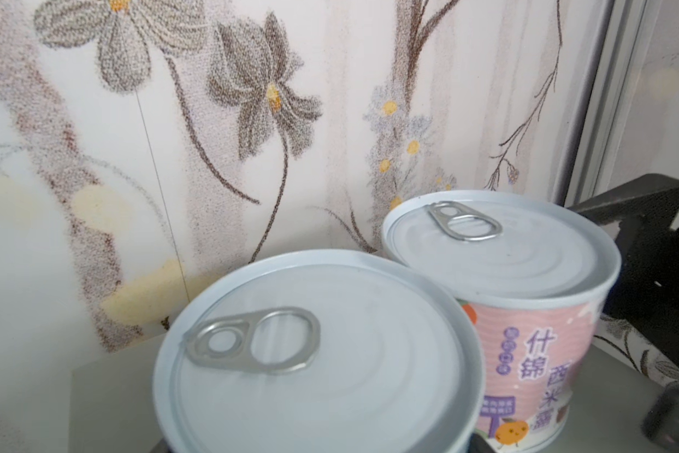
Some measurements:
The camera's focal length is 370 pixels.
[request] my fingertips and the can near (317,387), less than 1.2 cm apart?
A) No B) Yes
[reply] A)
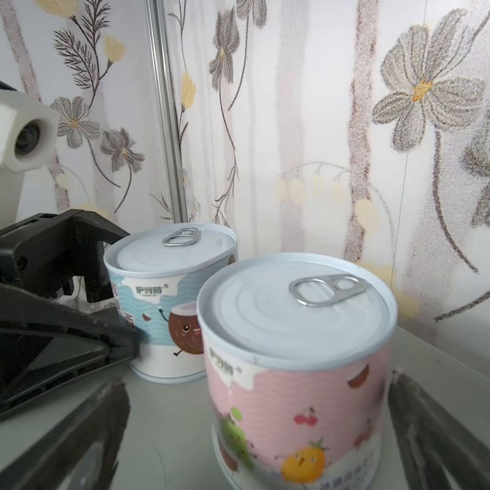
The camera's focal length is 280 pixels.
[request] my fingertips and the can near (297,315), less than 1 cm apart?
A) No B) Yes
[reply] A)
